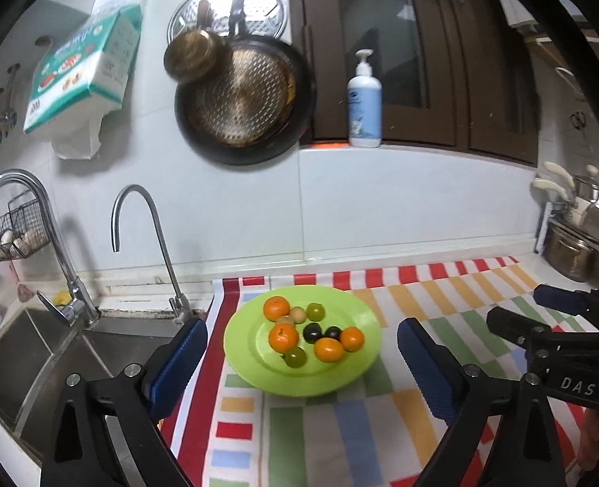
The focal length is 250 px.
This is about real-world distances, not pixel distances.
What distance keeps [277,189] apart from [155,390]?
37.0cm

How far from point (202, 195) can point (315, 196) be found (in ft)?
0.64

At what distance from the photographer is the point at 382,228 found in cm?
44.4

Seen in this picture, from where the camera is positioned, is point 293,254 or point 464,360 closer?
point 464,360

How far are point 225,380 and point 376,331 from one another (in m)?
0.21

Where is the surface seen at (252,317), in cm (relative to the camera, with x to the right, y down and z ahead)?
(-7.2, 11.4, 35.7)

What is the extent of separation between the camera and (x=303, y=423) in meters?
0.21

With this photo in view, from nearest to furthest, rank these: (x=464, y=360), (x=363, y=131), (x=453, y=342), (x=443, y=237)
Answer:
(x=464, y=360) < (x=453, y=342) < (x=363, y=131) < (x=443, y=237)

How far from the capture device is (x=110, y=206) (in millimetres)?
381

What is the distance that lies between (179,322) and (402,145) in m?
0.52

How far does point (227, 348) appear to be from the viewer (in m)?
0.29

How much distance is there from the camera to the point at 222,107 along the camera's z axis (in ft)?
0.99

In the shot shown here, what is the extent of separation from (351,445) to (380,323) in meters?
0.20

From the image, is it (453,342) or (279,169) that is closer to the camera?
(453,342)

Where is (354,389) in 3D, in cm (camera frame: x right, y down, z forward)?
(6.4, 17.1, 24.4)

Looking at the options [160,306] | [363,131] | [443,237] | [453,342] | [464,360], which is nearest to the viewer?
[464,360]

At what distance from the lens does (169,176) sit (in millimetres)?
374

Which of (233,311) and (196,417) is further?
(233,311)

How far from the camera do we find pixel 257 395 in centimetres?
24.5

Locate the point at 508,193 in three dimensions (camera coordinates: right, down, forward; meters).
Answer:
(0.511, -0.129, 0.427)

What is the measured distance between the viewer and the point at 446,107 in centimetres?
41.1

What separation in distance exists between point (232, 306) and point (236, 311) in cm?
5.1

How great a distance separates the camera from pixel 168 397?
0.213ft
